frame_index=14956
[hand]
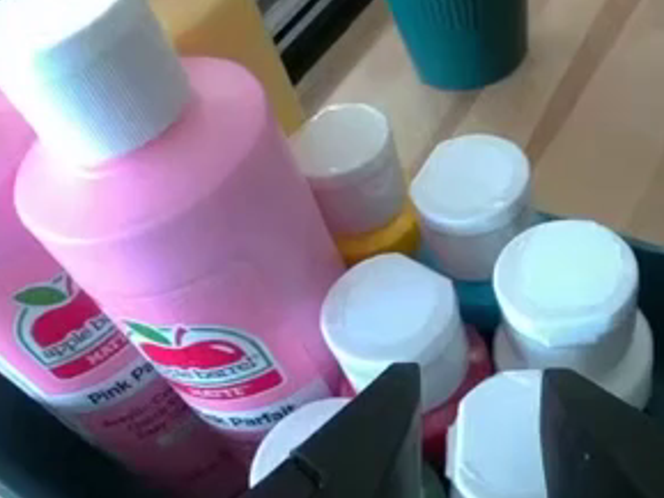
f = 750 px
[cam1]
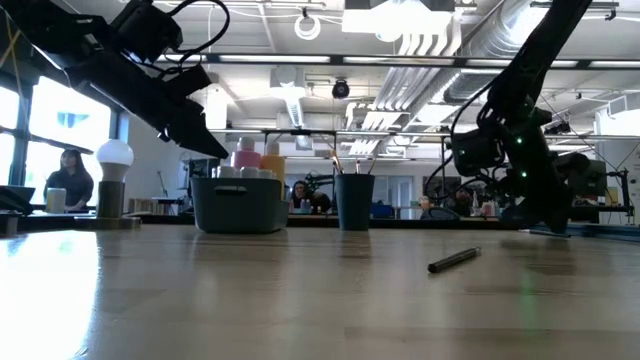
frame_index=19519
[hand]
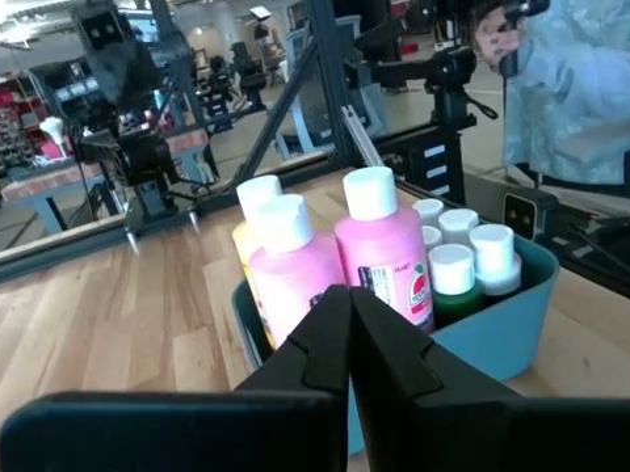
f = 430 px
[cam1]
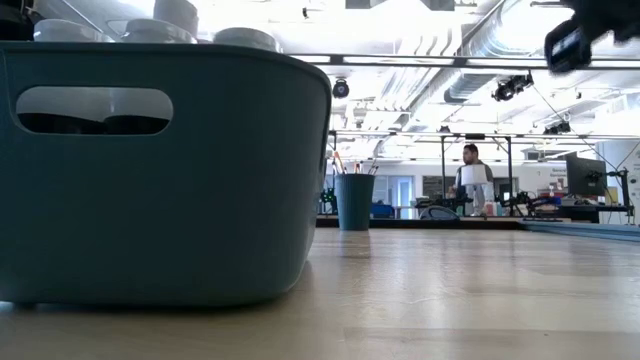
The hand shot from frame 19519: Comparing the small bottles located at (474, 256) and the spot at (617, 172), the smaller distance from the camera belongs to the small bottles located at (474, 256).
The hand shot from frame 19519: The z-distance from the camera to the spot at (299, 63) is 743 millimetres.
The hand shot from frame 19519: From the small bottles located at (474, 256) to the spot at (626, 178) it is 2268 millimetres.
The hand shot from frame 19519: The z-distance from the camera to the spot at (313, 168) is 791 millimetres.
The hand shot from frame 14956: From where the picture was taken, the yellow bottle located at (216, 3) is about 173 millimetres away.
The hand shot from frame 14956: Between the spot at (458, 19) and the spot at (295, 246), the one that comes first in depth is the spot at (295, 246).
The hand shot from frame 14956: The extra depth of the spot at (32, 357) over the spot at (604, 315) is 44 millimetres.
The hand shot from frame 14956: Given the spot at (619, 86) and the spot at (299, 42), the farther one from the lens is the spot at (299, 42).
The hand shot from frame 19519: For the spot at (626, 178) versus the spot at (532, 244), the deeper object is the spot at (626, 178).
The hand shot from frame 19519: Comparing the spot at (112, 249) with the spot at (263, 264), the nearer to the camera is the spot at (263, 264).
